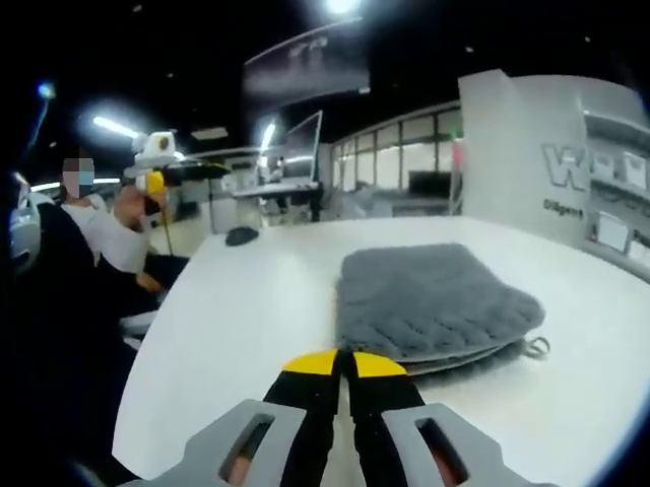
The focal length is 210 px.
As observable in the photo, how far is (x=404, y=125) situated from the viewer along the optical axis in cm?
378.6

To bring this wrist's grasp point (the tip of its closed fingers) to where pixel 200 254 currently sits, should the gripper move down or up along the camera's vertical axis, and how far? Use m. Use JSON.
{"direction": "up", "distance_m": 0.052}

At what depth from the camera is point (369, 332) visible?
0.449 feet

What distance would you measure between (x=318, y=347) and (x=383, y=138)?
5.003 m

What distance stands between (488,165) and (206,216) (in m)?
4.356

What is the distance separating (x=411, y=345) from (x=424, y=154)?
4280mm

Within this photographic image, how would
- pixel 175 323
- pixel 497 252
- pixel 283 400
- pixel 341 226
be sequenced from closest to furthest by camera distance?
pixel 283 400 → pixel 175 323 → pixel 497 252 → pixel 341 226

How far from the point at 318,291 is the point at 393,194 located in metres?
2.418

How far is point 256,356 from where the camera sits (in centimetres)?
15.9

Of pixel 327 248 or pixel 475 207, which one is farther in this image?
pixel 475 207

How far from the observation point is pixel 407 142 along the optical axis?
383.2cm

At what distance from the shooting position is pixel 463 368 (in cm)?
13.7

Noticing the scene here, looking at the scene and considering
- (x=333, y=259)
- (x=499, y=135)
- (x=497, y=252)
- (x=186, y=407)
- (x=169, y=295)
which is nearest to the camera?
(x=186, y=407)

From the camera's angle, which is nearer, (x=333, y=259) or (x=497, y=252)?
(x=333, y=259)

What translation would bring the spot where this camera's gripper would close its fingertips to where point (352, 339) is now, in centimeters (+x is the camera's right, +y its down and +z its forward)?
(-0.2, 0.1, 0.5)

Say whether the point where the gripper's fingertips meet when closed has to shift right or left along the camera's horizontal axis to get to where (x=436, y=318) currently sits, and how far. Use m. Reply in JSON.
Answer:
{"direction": "right", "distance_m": 0.060}

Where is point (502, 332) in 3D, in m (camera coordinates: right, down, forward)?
(0.119, 0.058, 0.117)

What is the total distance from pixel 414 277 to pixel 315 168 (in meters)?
0.534

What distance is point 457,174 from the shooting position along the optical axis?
244.6 cm

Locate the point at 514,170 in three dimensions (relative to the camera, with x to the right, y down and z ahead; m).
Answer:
(2.147, -1.003, 1.856)

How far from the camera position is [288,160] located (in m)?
0.826

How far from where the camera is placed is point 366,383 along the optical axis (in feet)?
0.247

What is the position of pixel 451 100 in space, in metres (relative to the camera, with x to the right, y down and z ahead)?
(1.904, -2.581, 2.624)

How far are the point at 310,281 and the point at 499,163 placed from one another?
9.580 feet

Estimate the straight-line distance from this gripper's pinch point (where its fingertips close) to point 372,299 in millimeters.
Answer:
52

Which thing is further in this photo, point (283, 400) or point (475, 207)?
point (475, 207)

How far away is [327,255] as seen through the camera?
41.1cm
